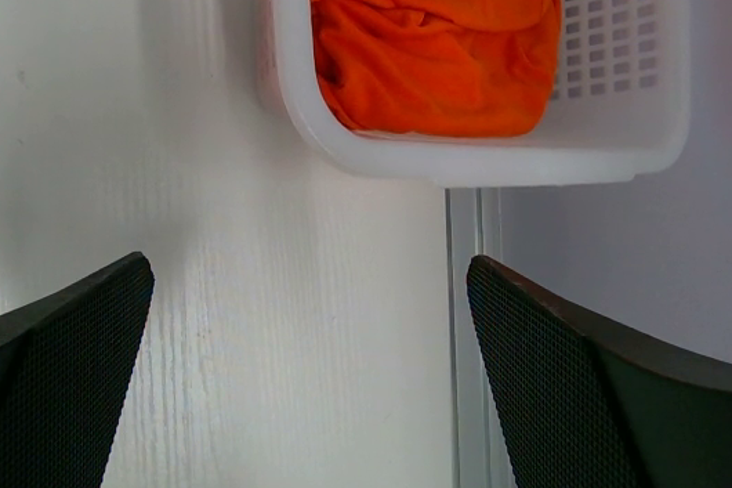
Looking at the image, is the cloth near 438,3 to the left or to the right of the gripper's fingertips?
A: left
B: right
B
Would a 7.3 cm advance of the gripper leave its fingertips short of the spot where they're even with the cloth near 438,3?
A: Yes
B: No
A
